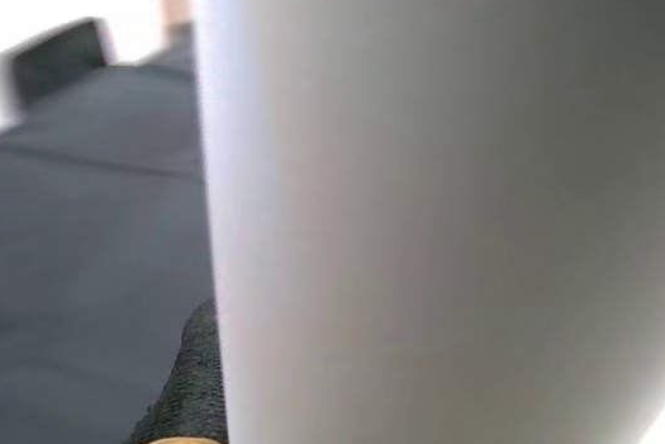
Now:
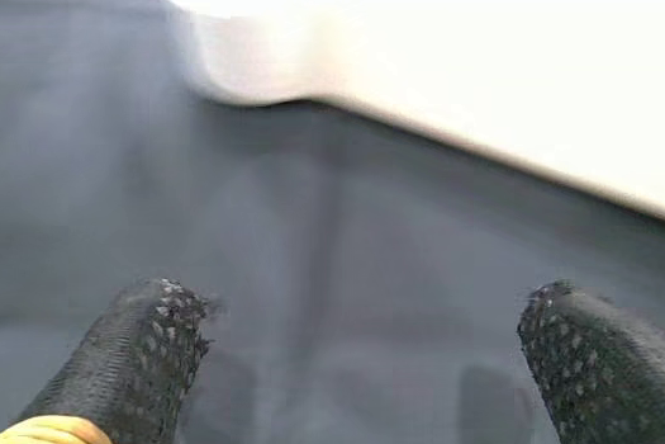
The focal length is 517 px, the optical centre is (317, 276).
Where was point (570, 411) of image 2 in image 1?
on the gripper
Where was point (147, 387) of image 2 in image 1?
on the gripper
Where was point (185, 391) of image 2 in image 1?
on the gripper
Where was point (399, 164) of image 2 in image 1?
out of view
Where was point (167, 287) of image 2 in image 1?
moved
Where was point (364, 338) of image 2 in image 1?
out of view
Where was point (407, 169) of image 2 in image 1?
out of view
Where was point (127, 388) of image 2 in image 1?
on the gripper
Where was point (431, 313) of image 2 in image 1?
out of view
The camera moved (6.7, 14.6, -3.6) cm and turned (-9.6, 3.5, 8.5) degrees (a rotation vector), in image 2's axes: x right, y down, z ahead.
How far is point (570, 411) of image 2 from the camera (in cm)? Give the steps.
Match in image 1: it moves with the camera, so can't triangulate
Depth ≈ 8.2 cm
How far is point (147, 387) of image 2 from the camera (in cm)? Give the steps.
Match in image 1: it moves with the camera, so can't triangulate
Depth ≈ 7.1 cm
